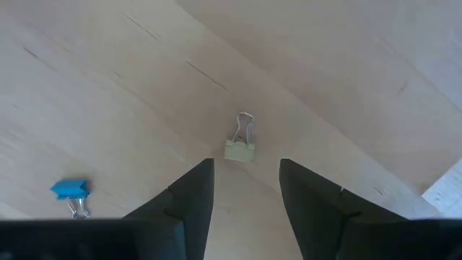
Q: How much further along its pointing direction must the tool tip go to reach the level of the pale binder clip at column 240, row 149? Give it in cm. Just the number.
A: 1.4
